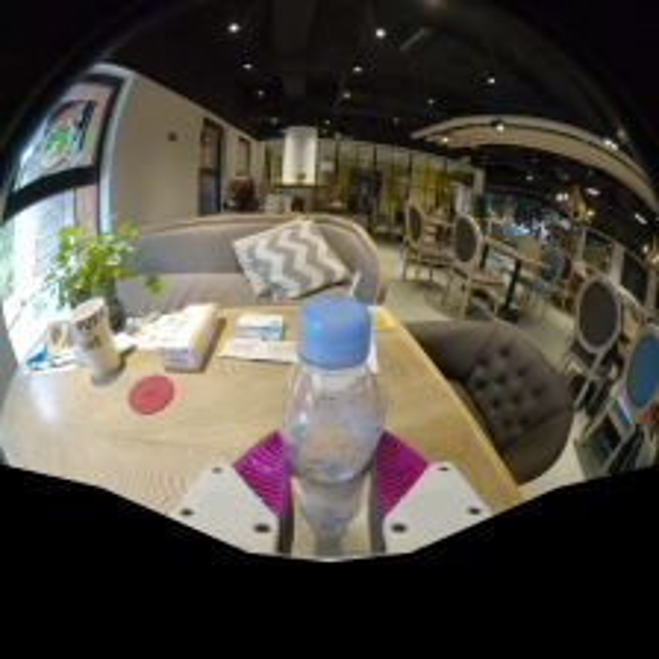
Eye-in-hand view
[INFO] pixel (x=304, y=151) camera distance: 427 centimetres
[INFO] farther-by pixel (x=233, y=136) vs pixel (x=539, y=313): 89 centimetres
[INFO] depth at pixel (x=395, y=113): 351 centimetres
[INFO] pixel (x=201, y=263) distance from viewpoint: 137 centimetres
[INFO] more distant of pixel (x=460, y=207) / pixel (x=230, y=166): pixel (x=460, y=207)
